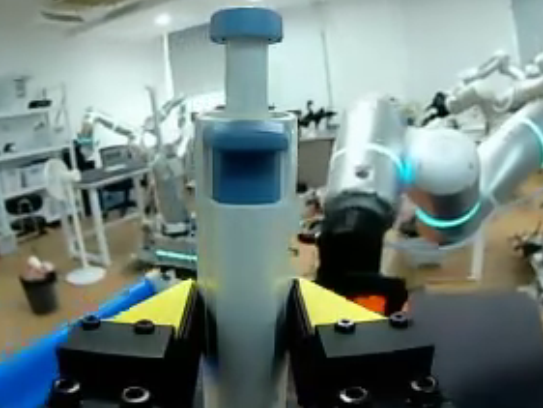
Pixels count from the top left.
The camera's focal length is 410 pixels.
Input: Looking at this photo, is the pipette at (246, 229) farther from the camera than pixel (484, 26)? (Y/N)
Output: N
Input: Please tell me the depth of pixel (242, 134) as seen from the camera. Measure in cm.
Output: Approximately 8.7cm.
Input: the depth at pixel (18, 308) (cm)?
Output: 248.1cm, roughly.
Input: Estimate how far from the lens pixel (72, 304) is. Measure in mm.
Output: 2592mm or so.
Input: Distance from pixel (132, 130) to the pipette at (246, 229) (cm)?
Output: My estimate is 305.8cm.
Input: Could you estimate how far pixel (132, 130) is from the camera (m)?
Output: About 2.920m.
